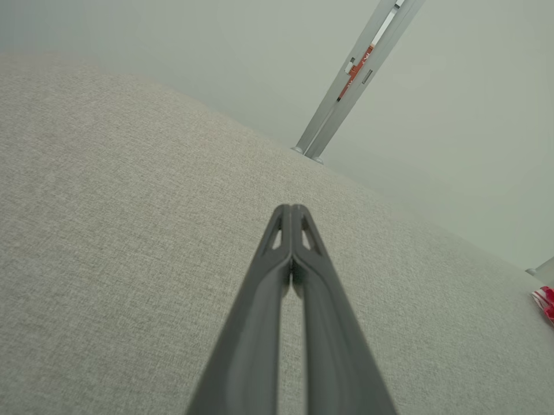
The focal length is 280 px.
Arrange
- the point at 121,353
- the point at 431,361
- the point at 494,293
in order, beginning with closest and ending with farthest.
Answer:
the point at 121,353 → the point at 431,361 → the point at 494,293

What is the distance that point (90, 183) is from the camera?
0.222 meters

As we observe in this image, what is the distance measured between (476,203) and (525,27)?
0.484 meters

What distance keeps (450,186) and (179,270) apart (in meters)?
0.867

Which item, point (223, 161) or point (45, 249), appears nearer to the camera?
point (45, 249)

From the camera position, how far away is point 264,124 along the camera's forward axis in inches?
29.92

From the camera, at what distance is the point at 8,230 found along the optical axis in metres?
0.172

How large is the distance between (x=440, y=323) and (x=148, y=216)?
30.1cm

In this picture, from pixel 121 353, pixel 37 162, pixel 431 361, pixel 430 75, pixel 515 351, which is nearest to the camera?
pixel 121 353

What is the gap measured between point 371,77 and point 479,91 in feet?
0.887

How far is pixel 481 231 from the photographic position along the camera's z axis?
0.921 meters

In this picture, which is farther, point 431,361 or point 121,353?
point 431,361

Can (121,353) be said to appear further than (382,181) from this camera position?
No

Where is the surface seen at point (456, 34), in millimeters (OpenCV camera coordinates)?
(402, -389, 602)

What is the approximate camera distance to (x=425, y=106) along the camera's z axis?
2.296 ft

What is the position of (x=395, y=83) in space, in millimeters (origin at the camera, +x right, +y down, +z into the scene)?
(290, -304, 674)

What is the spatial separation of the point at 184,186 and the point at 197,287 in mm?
104

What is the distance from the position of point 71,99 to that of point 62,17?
1.808 ft

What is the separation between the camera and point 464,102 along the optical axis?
685 mm

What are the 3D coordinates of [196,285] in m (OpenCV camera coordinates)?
(-0.057, 0.055, 0.201)

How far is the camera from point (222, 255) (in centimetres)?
22.8

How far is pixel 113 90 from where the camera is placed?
338 mm

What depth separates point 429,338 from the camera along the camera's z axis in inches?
10.49
